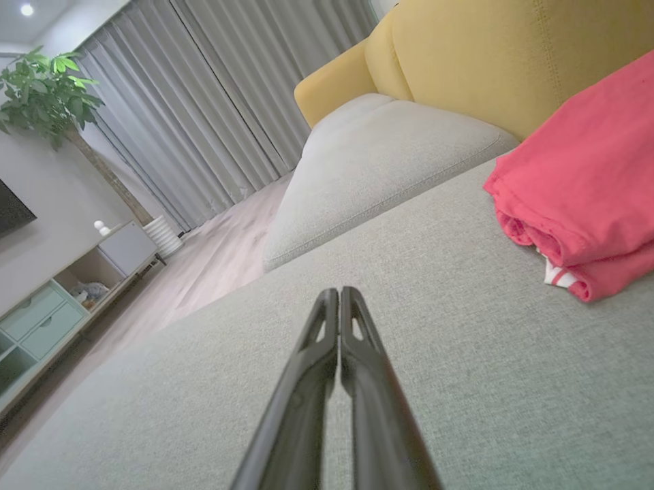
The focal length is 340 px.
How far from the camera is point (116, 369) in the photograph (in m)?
0.495

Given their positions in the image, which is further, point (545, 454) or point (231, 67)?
point (231, 67)

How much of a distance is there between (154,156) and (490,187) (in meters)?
4.104

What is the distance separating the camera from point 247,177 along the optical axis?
3838 mm

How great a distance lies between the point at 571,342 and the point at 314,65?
368.9 centimetres

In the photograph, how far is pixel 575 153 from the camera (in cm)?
24.0

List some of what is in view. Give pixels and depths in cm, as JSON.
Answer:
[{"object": "plant", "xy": [53, 89], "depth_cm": 275.6}, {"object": "low cabinet", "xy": [22, 320], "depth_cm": 180.6}]

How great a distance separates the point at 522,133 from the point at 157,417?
69.5cm

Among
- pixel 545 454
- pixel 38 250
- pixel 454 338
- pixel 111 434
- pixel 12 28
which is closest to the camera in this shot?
pixel 545 454

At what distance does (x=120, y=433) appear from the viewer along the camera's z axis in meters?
0.323

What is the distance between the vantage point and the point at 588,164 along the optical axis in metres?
0.224

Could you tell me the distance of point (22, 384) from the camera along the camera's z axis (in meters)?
1.673

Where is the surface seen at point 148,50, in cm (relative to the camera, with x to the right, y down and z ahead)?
(-170.7, -187.0, 335.9)

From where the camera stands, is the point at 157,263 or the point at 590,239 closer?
the point at 590,239

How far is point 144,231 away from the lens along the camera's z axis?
299.6cm

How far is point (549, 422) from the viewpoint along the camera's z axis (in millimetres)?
144

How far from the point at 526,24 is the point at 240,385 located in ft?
1.963

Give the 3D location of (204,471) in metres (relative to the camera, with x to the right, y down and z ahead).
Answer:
(-0.087, 0.160, 0.225)
